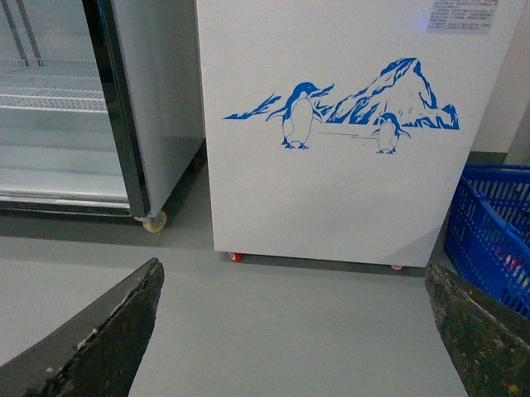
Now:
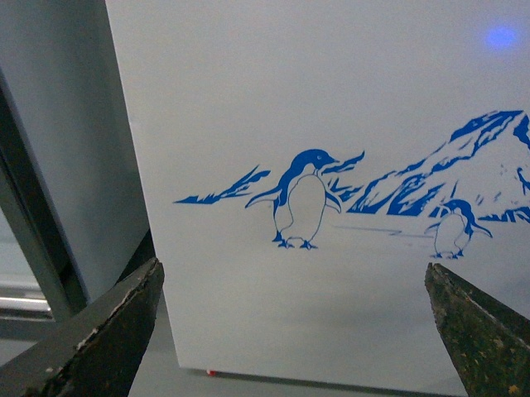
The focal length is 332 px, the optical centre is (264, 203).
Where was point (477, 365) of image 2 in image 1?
on the gripper
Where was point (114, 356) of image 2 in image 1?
on the gripper
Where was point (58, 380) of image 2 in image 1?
on the gripper
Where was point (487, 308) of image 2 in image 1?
on the gripper
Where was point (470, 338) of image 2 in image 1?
on the gripper
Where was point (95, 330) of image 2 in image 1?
on the gripper
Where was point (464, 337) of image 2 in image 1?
on the gripper
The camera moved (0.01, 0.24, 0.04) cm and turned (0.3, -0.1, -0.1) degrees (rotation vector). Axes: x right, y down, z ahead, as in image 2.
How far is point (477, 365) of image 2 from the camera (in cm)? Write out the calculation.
Same point in image 1: it moves with the camera, so can't triangulate
Depth by eye ≈ 7.8 cm
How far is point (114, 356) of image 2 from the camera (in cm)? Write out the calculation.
Same point in image 1: it moves with the camera, so can't triangulate
Depth by eye ≈ 7.4 cm
